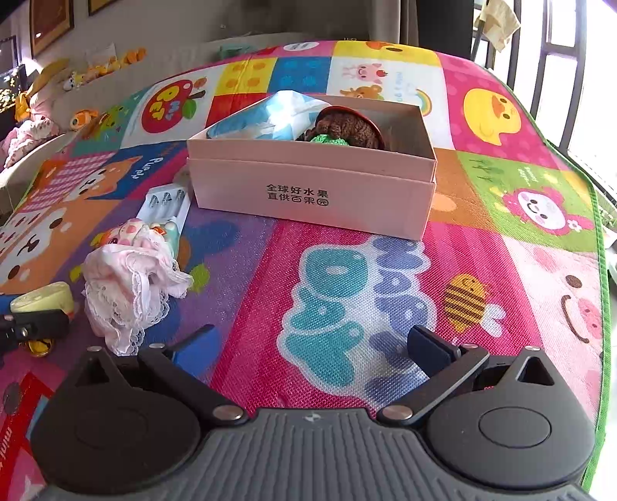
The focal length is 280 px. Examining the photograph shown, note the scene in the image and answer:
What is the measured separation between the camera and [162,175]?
0.313 m

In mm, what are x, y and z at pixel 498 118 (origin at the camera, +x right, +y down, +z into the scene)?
(311, -235, 362)

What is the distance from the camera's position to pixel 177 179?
0.300 metres

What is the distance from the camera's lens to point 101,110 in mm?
1112

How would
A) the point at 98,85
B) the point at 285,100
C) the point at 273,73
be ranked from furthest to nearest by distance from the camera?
the point at 98,85, the point at 273,73, the point at 285,100

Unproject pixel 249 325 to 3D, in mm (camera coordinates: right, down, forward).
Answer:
(-36, 37, 158)

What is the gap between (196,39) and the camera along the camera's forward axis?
99.0cm

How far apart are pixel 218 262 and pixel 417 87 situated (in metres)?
0.411

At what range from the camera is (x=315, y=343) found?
5.86 inches

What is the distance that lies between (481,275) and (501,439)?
0.166 metres

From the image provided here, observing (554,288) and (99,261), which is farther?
(554,288)

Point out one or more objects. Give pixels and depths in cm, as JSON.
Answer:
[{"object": "pink cardboard box", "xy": [312, 192], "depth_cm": 20.5}]

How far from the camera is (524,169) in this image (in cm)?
31.5

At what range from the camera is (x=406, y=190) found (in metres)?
0.184

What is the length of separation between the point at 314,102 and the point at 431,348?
0.812ft

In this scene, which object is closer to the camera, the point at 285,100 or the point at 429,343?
the point at 429,343

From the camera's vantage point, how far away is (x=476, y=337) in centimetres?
14.6

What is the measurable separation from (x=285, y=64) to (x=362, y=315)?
458mm
